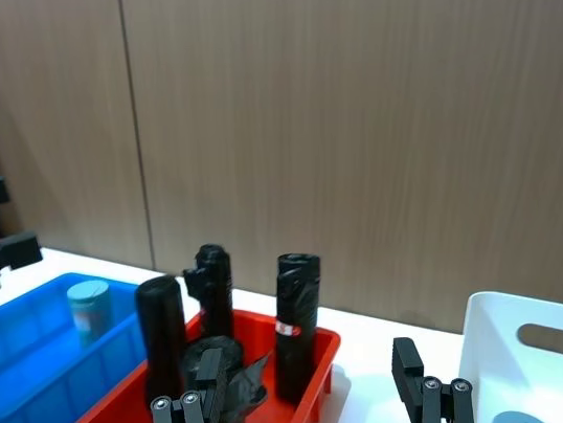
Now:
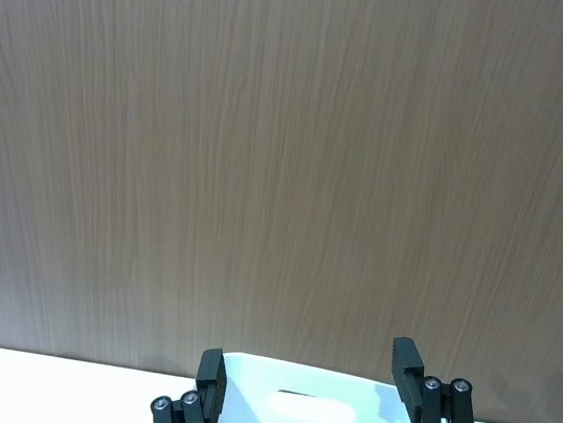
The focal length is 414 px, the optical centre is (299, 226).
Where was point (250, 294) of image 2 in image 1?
[495, 258]
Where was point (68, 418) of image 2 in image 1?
[358, 347]
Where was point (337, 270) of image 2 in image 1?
out of view
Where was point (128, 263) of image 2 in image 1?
[397, 236]
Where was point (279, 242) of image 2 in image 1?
[524, 214]
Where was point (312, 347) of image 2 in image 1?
hidden
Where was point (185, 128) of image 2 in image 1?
[452, 131]
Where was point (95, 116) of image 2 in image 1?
[386, 129]
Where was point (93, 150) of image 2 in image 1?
[382, 153]
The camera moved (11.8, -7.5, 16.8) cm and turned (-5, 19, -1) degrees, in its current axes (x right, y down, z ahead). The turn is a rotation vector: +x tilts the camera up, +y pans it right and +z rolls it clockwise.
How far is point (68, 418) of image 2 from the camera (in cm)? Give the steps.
Same point in image 1: (358, 347)
Lens distortion: small
Without the rotation = (358, 347) rotated by (5, -19, 1) degrees = (218, 309)
Parallax in x = 218 - 68 = 150 px
Pixels from centre = 218 - 299 = -81 px
Depth = (focal length · move right - pixels from centre · move ahead) / parallax = (414 · 11.8 - (-81) · 16.8) / 150 = (4885.2 - (-1360.8)) / 150 = 6246 / 150 = 41.6 cm
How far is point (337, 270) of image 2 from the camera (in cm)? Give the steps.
Same point in image 1: out of view, so can't triangulate
Depth ≈ 40.9 cm
